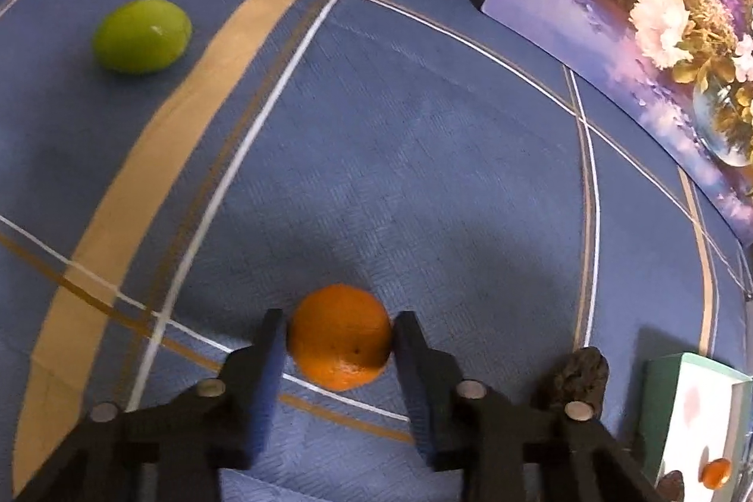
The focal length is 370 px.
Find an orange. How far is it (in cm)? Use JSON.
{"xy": [338, 334], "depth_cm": 10.8}
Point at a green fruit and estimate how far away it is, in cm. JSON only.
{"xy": [144, 36], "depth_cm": 13.0}
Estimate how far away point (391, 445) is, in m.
0.121
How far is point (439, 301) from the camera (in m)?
0.146
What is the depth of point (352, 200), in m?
0.152
